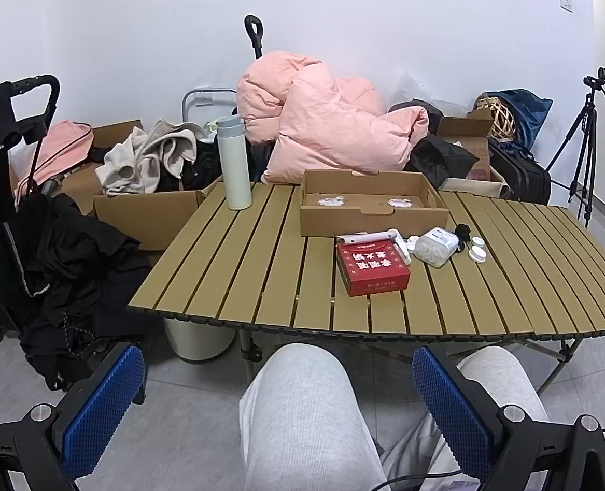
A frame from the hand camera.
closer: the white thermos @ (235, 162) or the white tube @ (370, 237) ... The white tube.
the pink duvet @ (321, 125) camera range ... 79 centimetres.
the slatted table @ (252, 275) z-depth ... 56 centimetres.
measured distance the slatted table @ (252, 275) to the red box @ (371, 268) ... 21 centimetres.
